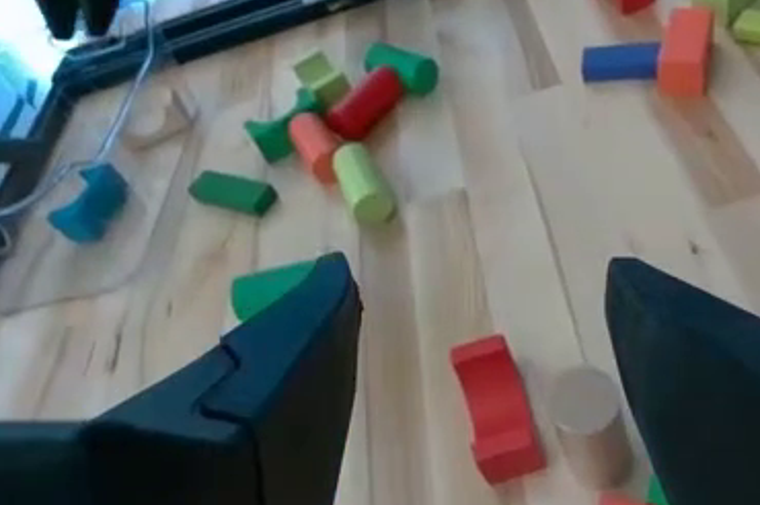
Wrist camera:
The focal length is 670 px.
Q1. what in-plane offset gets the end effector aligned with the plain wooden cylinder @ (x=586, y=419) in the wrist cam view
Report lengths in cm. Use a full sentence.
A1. The horizontal and vertical correction to target the plain wooden cylinder @ (x=586, y=419) is 5.6 centimetres to the right and 12.7 centimetres down.

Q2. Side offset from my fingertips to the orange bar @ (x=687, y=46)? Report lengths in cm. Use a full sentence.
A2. Laterally, the orange bar @ (x=687, y=46) lies away from the gripper tips by 16.7 centimetres to the right.

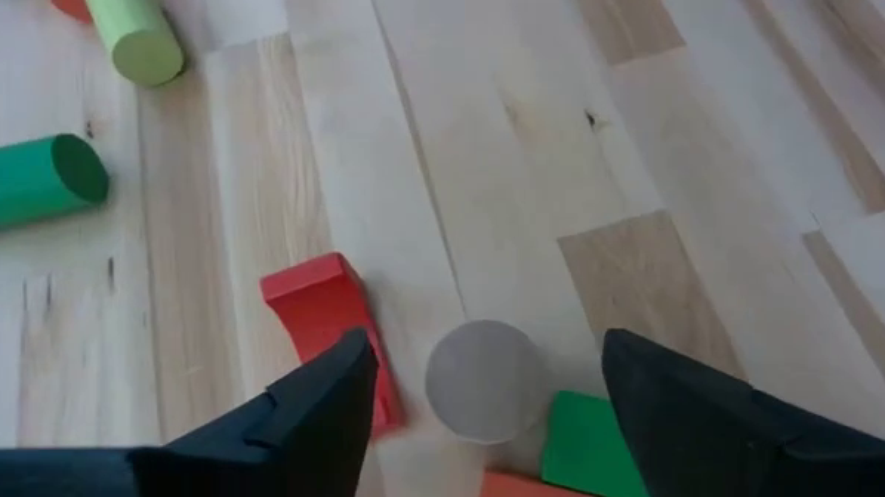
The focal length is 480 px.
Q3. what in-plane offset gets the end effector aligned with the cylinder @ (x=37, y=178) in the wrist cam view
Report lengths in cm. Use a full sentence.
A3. The horizontal and vertical correction to target the cylinder @ (x=37, y=178) is 17.1 centimetres to the left and 2.6 centimetres up.

